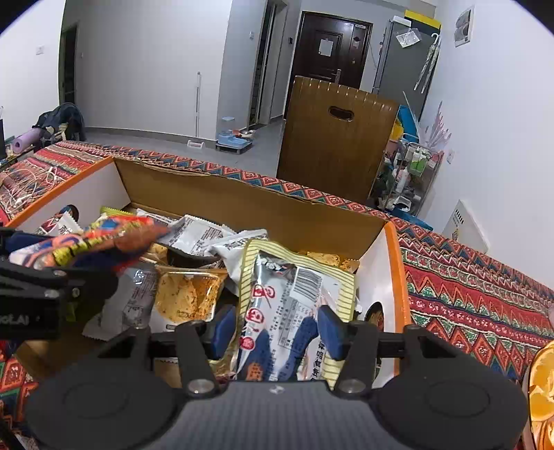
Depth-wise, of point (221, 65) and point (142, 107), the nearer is point (221, 65).
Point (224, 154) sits 2.46 m from the camera.
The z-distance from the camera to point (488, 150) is 0.80 m.
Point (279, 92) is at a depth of 3.69 m.
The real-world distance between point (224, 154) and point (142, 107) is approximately 1.33 m.
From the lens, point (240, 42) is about 2.05 m away.
